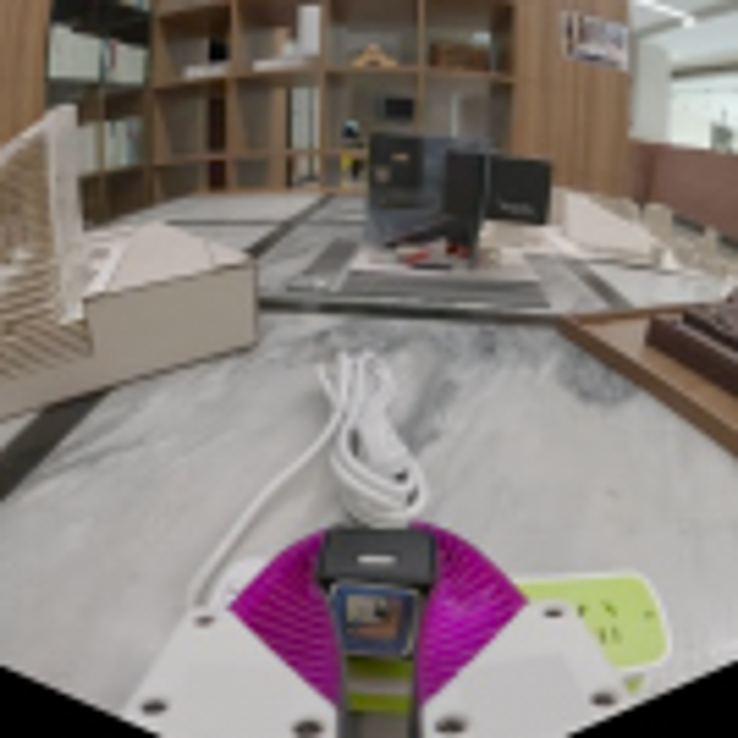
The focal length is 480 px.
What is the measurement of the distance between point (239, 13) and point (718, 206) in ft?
19.068

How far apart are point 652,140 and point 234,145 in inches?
242.58

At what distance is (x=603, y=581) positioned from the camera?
0.189 meters

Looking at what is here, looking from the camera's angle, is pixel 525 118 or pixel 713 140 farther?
pixel 713 140

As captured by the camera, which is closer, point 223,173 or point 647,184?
point 223,173

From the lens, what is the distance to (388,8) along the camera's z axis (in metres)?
2.369

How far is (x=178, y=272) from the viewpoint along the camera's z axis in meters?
0.412

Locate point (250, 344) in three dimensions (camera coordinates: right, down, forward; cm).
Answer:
(-11.7, -2.4, 46.9)

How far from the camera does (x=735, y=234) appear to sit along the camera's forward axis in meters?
4.443

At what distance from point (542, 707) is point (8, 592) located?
265 millimetres

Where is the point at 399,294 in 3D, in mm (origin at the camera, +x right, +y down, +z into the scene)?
(39, -96, 618)

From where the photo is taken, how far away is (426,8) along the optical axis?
2.367 meters

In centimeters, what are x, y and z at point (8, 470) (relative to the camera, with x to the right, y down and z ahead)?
(-26.3, 8.0, 27.2)

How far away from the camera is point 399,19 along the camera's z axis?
2566mm

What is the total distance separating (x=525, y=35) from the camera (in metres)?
2.101

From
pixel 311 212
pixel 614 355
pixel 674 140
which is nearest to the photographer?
pixel 614 355

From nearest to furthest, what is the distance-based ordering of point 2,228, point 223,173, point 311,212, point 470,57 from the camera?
point 2,228 < point 311,212 < point 470,57 < point 223,173

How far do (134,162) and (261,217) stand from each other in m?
1.885

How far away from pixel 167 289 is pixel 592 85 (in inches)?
108.81

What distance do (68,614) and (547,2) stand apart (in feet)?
10.072

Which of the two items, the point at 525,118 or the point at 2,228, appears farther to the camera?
the point at 525,118

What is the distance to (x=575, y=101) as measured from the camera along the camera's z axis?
223.3 centimetres

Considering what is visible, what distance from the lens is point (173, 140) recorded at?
9.301 ft
